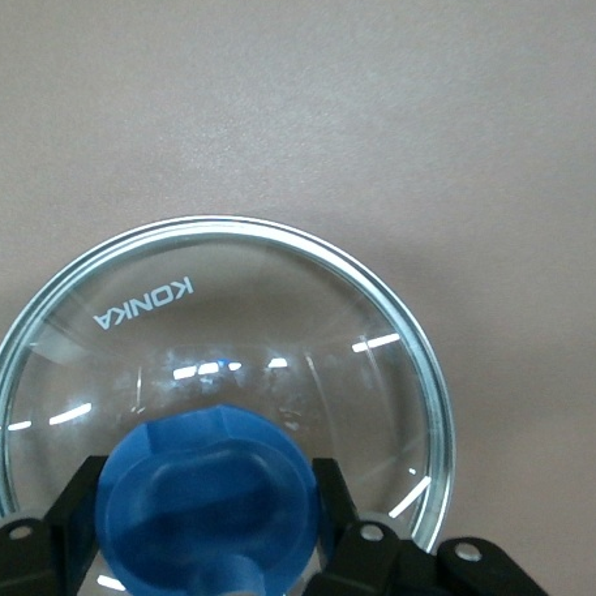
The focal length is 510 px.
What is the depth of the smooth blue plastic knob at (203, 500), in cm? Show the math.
Physical size ≈ 5.9 cm
Opposite edges: (97, 500), (318, 500)
Size in pixels = 318 − 97 = 221 px
Depth = focal length × physical size / size in pixels = 510 × 5.9 / 221 = 13.6 cm
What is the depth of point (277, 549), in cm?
13.4
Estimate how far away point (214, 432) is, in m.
0.139
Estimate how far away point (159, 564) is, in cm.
13.2
